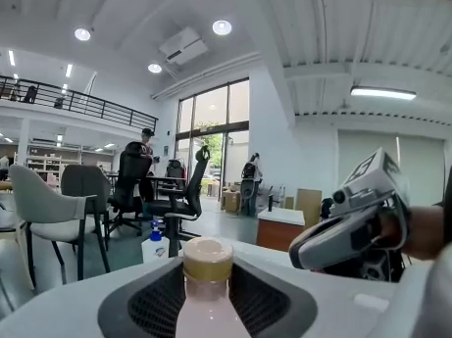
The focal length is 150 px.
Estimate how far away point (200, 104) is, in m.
5.735
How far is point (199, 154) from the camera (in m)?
1.692
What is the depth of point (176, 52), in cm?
398.9
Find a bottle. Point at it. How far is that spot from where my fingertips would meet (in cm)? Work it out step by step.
Where the fingertips would meet: at (216, 254), depth ≈ 11.0 cm
Bottle: at (154, 249), depth ≈ 35.1 cm
Ahead = object depth − fingertip depth = 35.1 − 11.0 = 24.1 cm
Right of the fingertips ≈ -14.0 cm
Down from the fingertips ≈ 10.9 cm
Total distance = √(ahead² + right² + down²) = √(24.1² + (-14.0)² + 10.9²) = 29.9 cm
